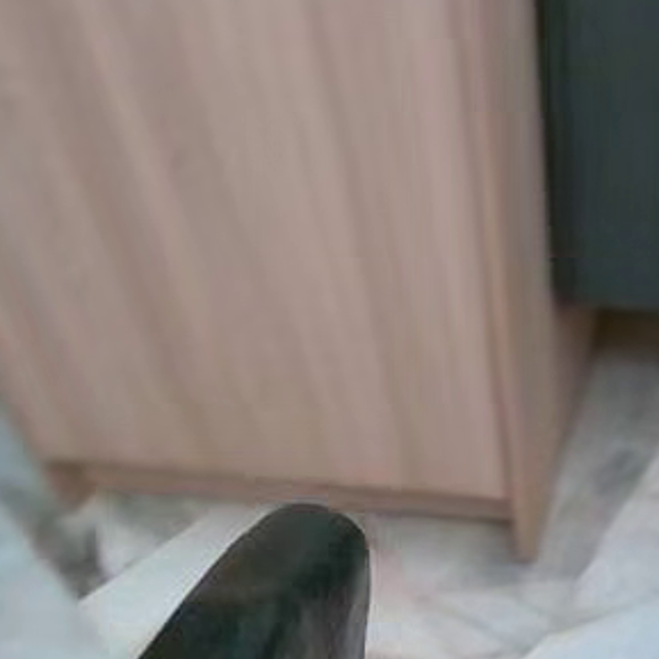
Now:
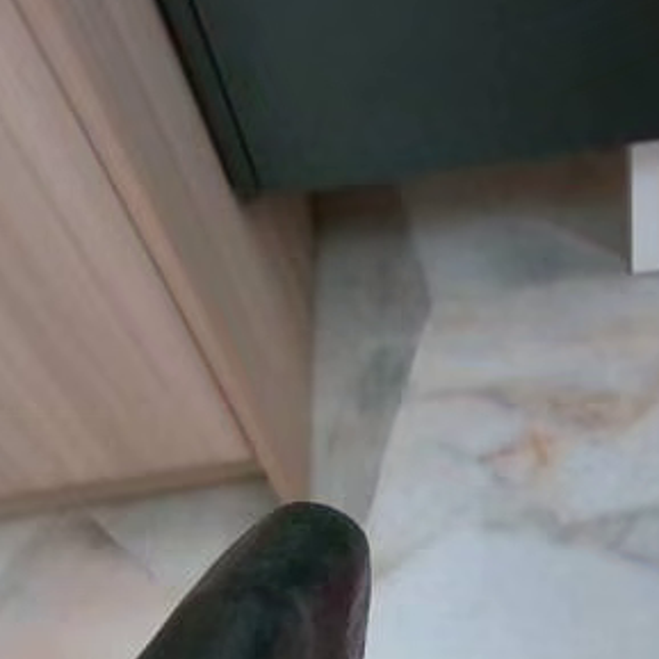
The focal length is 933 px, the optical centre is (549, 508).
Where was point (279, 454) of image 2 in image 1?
[528, 508]
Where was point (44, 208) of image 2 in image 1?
[430, 270]
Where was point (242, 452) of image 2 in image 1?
[502, 497]
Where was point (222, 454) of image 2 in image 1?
[486, 494]
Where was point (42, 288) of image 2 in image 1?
[406, 327]
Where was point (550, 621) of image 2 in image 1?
out of view
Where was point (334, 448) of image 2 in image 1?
[568, 517]
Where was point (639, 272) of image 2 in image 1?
out of view
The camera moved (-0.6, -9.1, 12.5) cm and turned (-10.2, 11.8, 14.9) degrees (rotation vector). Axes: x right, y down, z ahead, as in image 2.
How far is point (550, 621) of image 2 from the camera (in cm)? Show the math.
Same point in image 1: out of view, so can't triangulate
Depth ≈ 75.5 cm
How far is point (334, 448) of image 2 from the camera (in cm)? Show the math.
Same point in image 1: (568, 517)
Lens distortion: small
With the camera's turn undone = (568, 517) rotated by (10.2, -11.8, -14.9) degrees = (354, 370)
Disparity in y = 370 − 448 = -78 px
Pixels from centre = 370 − 508 = -138 px
Depth = (focal length × move down − pixels from centre × move ahead) ÷ disparity = (933 × (-9.1) − (-138) × 12.5) ÷ (-78) = (-8490.3 − (-1725)) ÷ (-78) = -6765.3 ÷ (-78) = 86.7 cm
